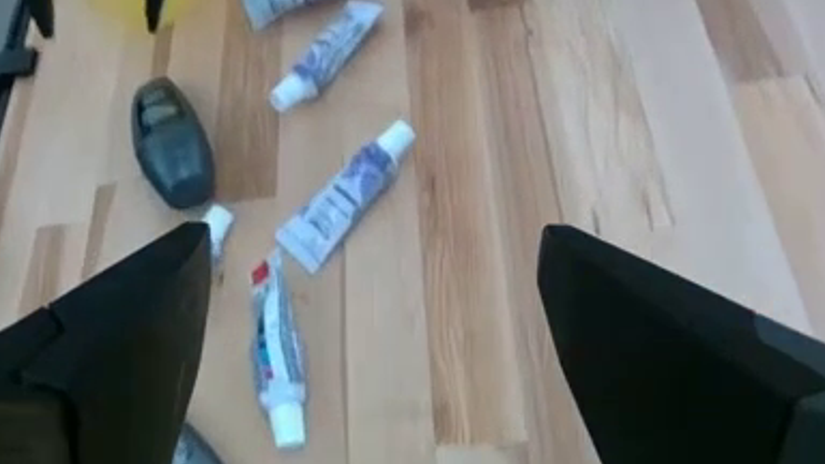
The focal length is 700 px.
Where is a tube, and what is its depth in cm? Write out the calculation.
Pixel: (342, 205)
Edge pixels: (291, 256), (411, 136)
Size in the image = √((411 - 291)² + (256 - 136)²) = 170 px
True size ≈ 10.0 cm
Depth = focal length × true size / size in the image = 700 × 10.0 / 170 = 41.2 cm
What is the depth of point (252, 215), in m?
0.438
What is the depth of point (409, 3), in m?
0.483
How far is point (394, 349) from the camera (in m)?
0.370
